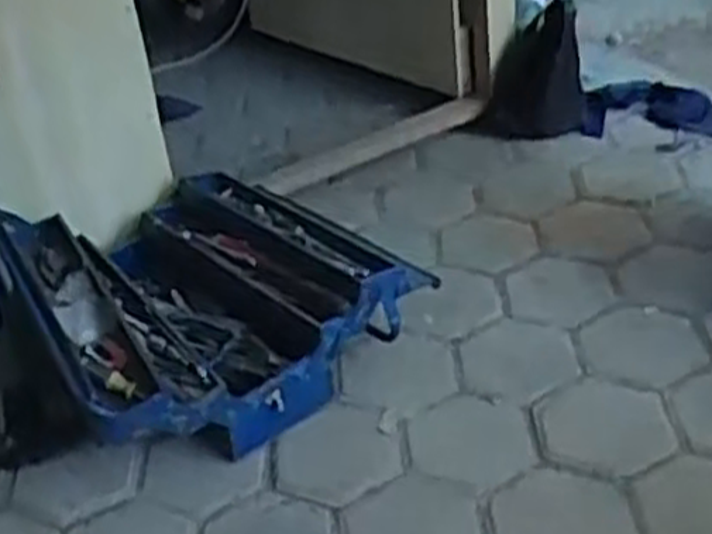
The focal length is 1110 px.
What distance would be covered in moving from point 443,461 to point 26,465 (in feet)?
2.08

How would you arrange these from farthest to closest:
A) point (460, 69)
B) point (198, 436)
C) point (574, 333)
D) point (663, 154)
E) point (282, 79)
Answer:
point (460, 69) → point (282, 79) → point (663, 154) → point (574, 333) → point (198, 436)

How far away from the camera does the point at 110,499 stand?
5.460 ft

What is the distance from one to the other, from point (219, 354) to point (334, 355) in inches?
7.28

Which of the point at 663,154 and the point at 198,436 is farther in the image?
the point at 663,154

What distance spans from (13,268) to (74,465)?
0.32 m

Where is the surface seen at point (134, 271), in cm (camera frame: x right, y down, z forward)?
(-38.1, 0.7, 190.7)

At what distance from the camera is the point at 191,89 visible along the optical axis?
7.846ft

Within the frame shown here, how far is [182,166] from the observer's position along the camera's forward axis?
2.35m

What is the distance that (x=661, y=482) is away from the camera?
5.123ft

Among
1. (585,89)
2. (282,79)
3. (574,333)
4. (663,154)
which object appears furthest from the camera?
(282,79)

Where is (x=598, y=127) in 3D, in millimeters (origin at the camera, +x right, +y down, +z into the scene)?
(484, -279, 2238)

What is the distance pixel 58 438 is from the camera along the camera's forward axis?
1.71 meters

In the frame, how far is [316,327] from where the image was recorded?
177.0 cm

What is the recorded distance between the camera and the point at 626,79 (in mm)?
2267

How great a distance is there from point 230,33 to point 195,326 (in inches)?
50.58

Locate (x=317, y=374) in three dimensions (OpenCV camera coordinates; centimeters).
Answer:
(-5.8, 16.4, 170.7)

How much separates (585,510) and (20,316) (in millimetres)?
891

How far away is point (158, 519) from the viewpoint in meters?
1.63

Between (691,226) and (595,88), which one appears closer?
(691,226)

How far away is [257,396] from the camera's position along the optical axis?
1.67 metres

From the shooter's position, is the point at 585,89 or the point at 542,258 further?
the point at 585,89

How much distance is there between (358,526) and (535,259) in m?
0.61
